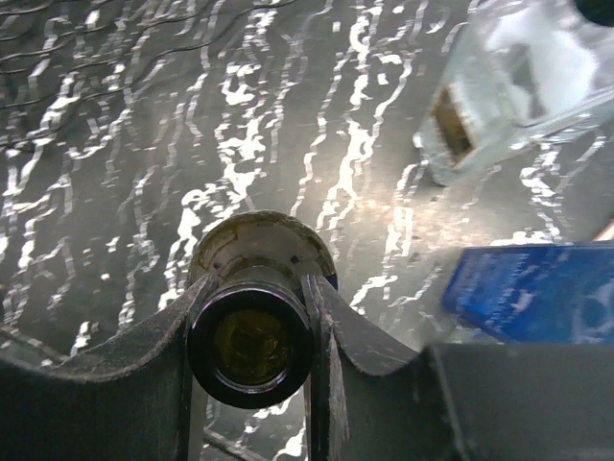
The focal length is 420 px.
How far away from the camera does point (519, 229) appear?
1.233ft

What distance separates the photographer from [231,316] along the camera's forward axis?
11.0 centimetres

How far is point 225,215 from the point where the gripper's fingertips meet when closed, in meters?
0.27

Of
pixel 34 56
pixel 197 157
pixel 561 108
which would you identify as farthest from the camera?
pixel 34 56

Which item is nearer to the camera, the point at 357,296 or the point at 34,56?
the point at 357,296

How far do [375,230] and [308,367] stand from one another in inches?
11.36

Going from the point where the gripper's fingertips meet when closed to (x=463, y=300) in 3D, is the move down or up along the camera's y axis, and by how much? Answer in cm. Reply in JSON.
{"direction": "down", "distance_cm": 3.3}

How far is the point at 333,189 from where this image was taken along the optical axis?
1.300ft

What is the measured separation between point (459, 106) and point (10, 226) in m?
0.46

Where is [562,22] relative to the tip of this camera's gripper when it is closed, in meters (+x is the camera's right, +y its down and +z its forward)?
(0.114, -0.099, 0.016)

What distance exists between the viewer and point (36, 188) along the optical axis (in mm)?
433

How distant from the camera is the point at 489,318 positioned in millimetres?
251

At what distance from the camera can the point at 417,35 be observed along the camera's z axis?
39.4 cm

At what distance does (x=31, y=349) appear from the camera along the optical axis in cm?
42.6

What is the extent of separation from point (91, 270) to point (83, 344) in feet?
0.26

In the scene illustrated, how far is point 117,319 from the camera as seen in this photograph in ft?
1.36

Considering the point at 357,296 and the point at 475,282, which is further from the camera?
the point at 357,296

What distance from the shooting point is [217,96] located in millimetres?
414

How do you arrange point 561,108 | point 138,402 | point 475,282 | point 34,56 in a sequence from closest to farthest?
point 138,402
point 561,108
point 475,282
point 34,56

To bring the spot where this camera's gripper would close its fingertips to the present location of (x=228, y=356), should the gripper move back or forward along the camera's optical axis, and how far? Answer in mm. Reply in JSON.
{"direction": "back", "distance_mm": 40}

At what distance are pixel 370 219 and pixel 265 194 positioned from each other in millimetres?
103

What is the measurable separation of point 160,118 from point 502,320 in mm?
358

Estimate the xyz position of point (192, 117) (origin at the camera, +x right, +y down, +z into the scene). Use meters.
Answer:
(-0.116, -0.114, 0.416)

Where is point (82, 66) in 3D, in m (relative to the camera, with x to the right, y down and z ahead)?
(-0.240, -0.175, 0.431)

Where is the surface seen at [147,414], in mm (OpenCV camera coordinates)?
(-27, 31, 68)

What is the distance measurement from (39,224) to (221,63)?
0.26 m

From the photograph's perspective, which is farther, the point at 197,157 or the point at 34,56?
the point at 34,56
